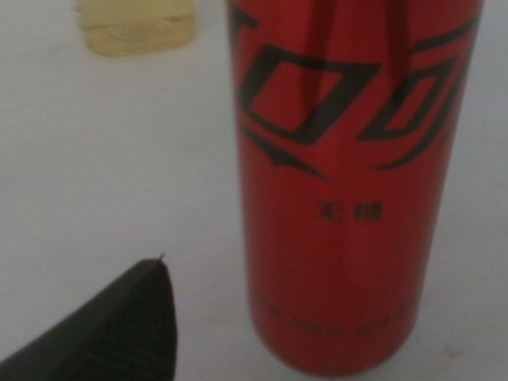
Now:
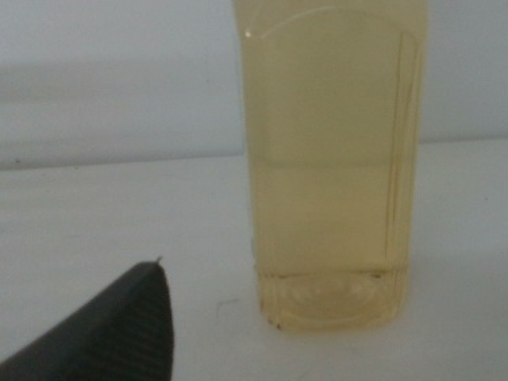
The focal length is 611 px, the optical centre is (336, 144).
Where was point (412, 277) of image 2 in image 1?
[199, 18]
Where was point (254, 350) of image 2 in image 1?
[80, 66]
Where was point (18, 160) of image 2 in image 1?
out of view
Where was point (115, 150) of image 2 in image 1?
out of view
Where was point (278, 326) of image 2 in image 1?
[96, 49]
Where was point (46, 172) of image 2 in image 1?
out of view
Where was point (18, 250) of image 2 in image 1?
out of view
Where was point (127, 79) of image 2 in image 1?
out of view
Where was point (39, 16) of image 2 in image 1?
out of view
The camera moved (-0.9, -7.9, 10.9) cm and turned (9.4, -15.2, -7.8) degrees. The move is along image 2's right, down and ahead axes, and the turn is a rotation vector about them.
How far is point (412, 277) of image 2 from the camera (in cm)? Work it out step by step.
Same point in image 1: (199, 18)
Lens distortion: small
Corrected for the turn = (199, 18) rotated by (-9.4, 15.2, 7.8) degrees = (375, 116)
Parallax in y = 116 − 277 = -161 px
Pixels from centre = 116 − 144 = -28 px
Depth = (focal length × move down − pixels from centre × move ahead) / parallax = (611 × (-7.9) − (-28) × 10.9) / (-161) = (-4826.9 − (-305.2)) / (-161) = -4521.7 / (-161) = 28.1 cm
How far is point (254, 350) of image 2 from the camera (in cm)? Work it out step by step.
Same point in image 1: (80, 66)
Lens distortion: small
Corrected for the turn = (80, 66) rotated by (-9.4, 15.2, 7.8) degrees = (262, 148)
Parallax in y = 148 − 350 = -202 px
Pixels from centre = 148 − 144 = 4 px
Depth = (focal length × move down − pixels from centre × move ahead) / parallax = (611 × (-7.9) − 4 × 10.9) / (-202) = (-4826.9 − 43.6) / (-202) = -4870.5 / (-202) = 24.1 cm
